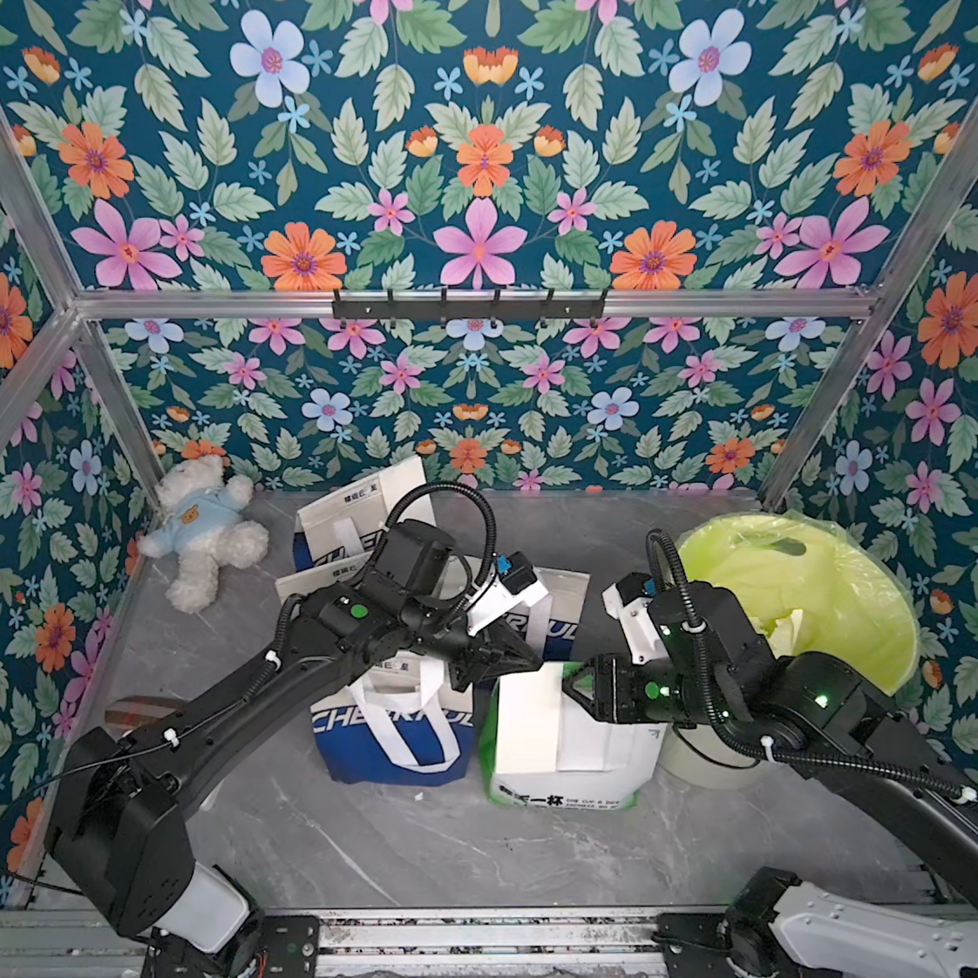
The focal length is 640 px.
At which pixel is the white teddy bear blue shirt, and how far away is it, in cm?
(204, 525), 107.8 cm
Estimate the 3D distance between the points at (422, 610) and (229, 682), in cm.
21.1
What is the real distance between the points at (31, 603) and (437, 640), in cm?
62.6
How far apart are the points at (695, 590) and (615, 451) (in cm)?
70.5
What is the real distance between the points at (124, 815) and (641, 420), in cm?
100.7
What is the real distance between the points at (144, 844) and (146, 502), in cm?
93.6
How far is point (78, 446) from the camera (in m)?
1.015
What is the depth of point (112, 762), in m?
0.430
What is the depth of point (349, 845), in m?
0.831
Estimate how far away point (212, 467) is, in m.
1.153
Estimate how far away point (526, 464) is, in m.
1.213
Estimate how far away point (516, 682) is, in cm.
71.2
